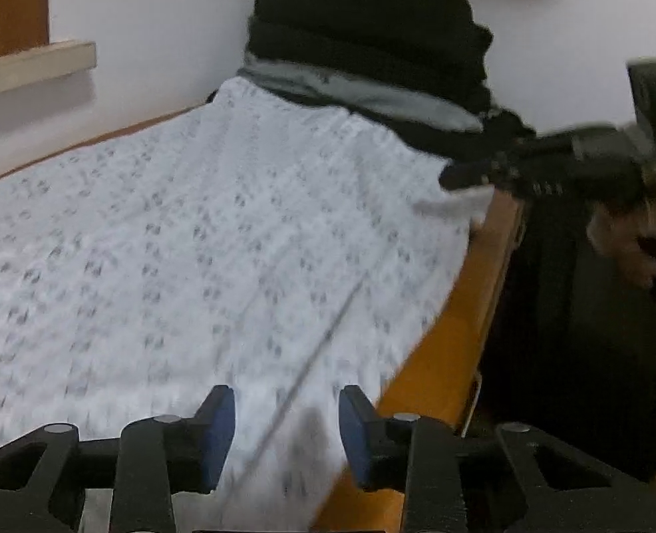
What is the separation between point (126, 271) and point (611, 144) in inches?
13.17

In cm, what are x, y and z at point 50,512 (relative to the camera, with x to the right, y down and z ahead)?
(-4.2, 3.8, 6.1)

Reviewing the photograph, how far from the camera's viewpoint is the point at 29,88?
15.42 inches

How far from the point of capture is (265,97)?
23.97 inches

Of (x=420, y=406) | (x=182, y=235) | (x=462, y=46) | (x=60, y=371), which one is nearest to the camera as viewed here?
(x=60, y=371)

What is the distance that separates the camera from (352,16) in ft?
1.945

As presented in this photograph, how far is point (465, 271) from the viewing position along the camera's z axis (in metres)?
0.350

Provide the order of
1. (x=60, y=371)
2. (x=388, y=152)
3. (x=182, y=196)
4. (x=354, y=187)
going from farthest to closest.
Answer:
(x=388, y=152) > (x=354, y=187) > (x=182, y=196) > (x=60, y=371)

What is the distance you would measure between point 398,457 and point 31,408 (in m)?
0.167

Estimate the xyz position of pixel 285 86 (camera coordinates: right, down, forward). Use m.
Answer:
(-0.055, -0.248, 0.655)

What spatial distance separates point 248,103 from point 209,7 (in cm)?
14.6

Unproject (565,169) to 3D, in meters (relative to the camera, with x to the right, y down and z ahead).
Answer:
(0.154, -0.063, 0.293)

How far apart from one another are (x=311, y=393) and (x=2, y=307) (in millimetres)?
173

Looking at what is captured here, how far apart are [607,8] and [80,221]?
32.39 inches

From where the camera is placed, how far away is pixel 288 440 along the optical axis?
7.90 inches

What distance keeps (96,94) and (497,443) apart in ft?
1.713

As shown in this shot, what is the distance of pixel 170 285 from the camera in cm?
27.7

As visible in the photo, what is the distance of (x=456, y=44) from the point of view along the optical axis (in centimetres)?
59.6

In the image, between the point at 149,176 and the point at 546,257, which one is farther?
the point at 546,257

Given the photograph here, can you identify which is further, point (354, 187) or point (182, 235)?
point (354, 187)

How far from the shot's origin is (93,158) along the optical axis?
409 mm

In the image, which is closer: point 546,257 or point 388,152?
point 388,152

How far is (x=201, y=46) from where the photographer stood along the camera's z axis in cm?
59.7
